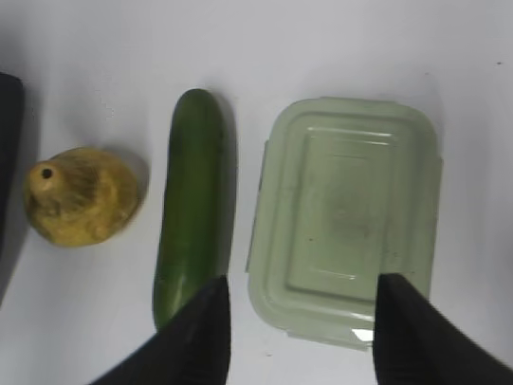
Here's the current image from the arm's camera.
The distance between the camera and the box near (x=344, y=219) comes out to 0.27 m.
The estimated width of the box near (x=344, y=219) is 0.11 m.
